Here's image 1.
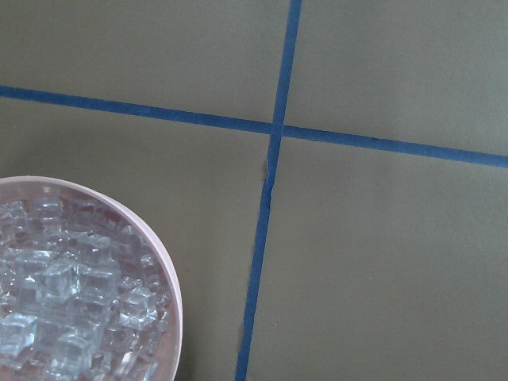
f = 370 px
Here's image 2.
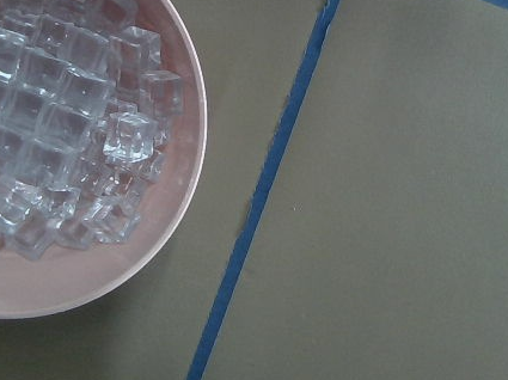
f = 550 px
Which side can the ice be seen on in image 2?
left
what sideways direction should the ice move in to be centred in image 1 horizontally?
right
